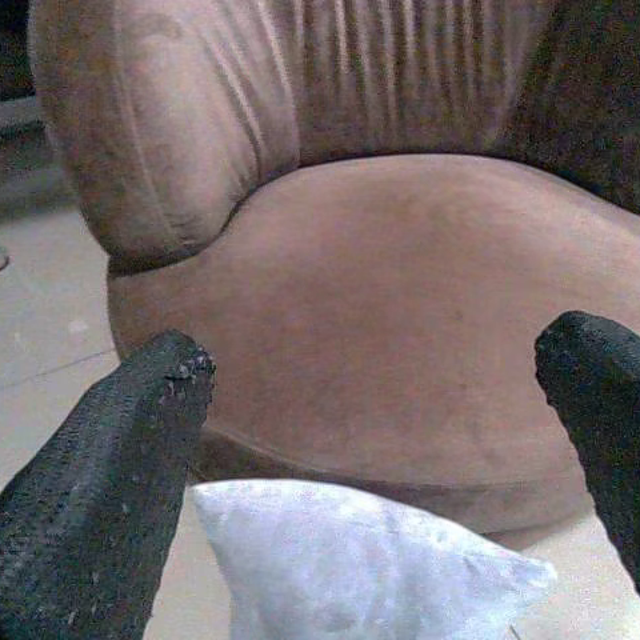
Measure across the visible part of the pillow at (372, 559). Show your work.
Actual size ≈ 25.9 cm
Edges: (218, 559), (536, 559)
Size in the image = 536 - 218 = 318 px
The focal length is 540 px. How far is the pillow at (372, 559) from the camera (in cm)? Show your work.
Distance = focal length × actual size / size in the image = 540 × 25.9 / 318 = 44.0 cm
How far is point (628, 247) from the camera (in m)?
0.668
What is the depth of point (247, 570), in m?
0.439
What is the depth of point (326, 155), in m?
0.800
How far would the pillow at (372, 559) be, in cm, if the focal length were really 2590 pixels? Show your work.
Distance = focal length × actual size / size in the image = 2590 × 25.9 / 318 = 210.9 cm
